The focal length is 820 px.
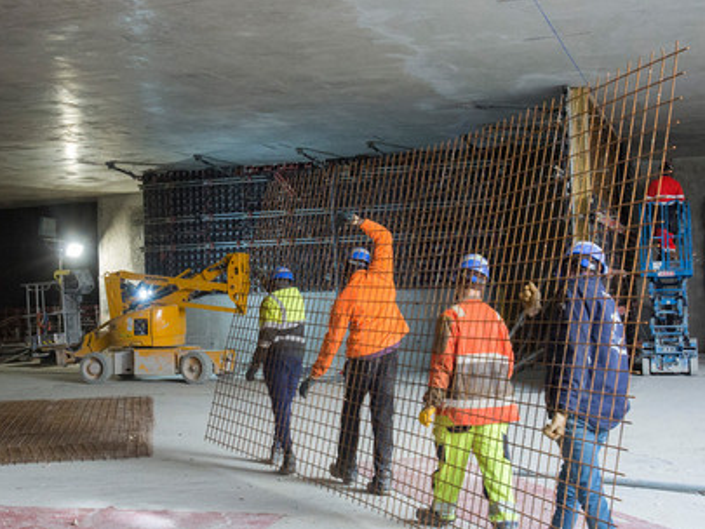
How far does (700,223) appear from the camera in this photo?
1884 centimetres

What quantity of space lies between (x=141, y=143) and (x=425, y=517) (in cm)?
1081

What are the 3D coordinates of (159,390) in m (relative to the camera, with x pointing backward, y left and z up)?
(-13.30, 3.18, -2.07)

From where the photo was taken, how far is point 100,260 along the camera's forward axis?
20629 millimetres

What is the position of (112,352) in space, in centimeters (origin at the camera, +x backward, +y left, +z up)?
(-1459, 435, -159)

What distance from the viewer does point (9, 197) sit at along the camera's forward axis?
21601 mm

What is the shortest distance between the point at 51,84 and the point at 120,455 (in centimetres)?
517

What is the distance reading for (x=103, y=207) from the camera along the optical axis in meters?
21.0

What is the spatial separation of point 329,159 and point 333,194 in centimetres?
193

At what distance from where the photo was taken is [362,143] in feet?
50.6

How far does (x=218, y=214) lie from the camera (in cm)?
1694

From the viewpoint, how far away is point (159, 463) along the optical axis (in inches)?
299

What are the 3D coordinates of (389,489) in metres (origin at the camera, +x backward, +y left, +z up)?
(-6.35, -0.27, -1.73)

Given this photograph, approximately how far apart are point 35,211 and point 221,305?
33.7 feet

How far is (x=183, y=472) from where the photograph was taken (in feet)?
23.7

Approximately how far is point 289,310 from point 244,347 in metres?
8.76

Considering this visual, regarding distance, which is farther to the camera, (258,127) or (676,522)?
(258,127)

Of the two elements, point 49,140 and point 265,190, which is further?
point 265,190

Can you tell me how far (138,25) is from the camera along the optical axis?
8377 millimetres

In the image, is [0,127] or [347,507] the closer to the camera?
[347,507]

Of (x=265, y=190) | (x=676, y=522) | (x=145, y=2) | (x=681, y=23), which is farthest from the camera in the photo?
(x=265, y=190)

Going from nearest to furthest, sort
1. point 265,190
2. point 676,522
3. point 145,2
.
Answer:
point 676,522
point 145,2
point 265,190

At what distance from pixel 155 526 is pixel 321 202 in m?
11.0
